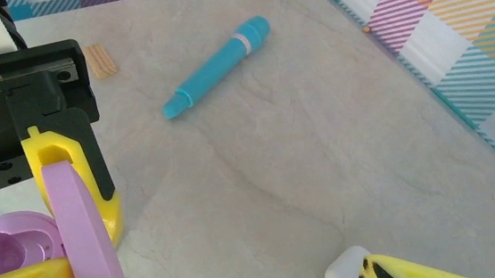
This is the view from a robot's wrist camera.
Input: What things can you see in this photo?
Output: I can see a turquoise marker, a small tan piece that looks like wood, patterned fabric at the top edges, a round purple object at the lower left, and black, yellow and purple gripper parts on a greyish-beige surface.
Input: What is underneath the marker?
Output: The marker is resting on a greyish-beige, marble-look surface.
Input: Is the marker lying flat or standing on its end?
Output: The marker is lying flat on its side.
Input: open gripper how much for the blue pen at x=216, y=67?
Output: Around 33 mm
